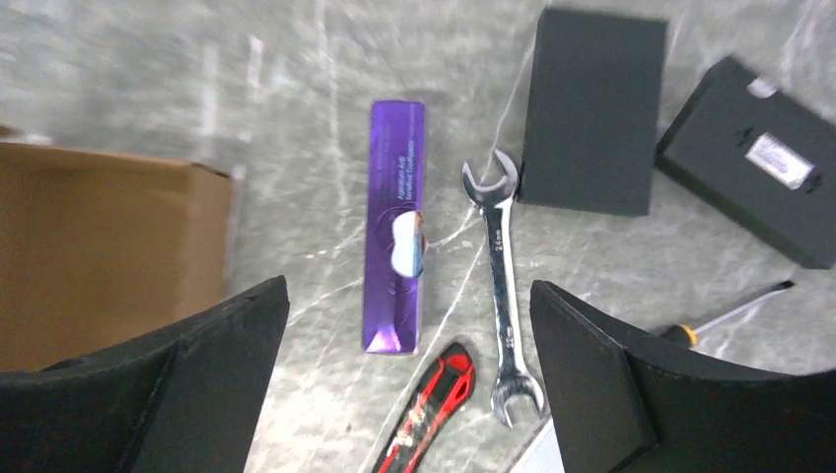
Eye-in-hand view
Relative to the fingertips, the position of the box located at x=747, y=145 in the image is higher.
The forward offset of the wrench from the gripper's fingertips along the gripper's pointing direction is 170 mm.
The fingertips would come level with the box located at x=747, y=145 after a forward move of 188 mm.
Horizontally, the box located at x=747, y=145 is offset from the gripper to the right.
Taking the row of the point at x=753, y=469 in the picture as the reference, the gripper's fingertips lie above it.
